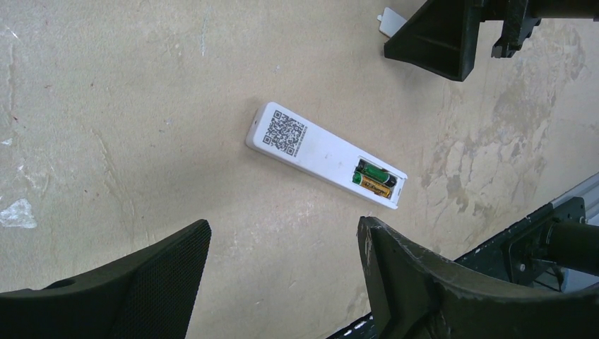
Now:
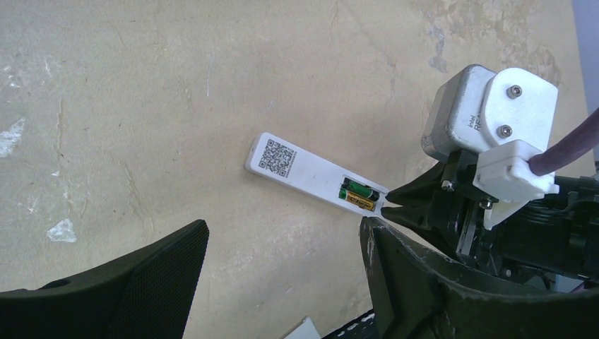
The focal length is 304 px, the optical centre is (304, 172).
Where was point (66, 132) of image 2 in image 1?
[21, 89]
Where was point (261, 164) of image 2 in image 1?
[265, 140]
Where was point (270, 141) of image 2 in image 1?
[277, 113]
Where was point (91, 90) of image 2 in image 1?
[53, 37]
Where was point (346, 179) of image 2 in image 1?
[361, 160]
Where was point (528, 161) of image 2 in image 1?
moved
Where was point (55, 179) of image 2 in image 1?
[6, 149]
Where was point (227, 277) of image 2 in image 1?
[222, 271]
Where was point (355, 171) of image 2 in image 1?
[371, 152]
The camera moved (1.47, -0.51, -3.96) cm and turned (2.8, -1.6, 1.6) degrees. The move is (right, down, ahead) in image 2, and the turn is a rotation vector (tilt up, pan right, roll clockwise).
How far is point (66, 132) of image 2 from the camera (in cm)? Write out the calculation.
Match in image 1: (21, 89)
Lens distortion: small
With the camera's turn undone = (21, 89) rotated by (-2.8, 1.6, -1.6) degrees = (38, 114)
Shift in x = 38 − 66 = -28 px
Pixels from centre = 38 − 304 = -266 px
Depth = (focal length × move right − pixels from centre × move ahead) ÷ shift = (304 × 1.47 − (-266) × (-3.96)) ÷ (-28) = (446.88 − 1053.36) ÷ (-28) = -606.48 ÷ (-28) = 21.7 cm
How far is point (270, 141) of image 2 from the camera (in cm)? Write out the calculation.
Match in image 1: (277, 113)
Lens distortion: small
With the camera's turn undone = (277, 113) rotated by (-2.8, 1.6, -1.6) degrees = (284, 129)
Shift in x = 284 − 270 = 14 px
Pixels from centre = 284 − 304 = -20 px
Depth = (focal length × move right − pixels from centre × move ahead) ÷ shift = (304 × 1.47 − (-20) × (-3.96)) ÷ 14 = (446.88 − 79.2) ÷ 14 = 367.68 ÷ 14 = 26.3 cm
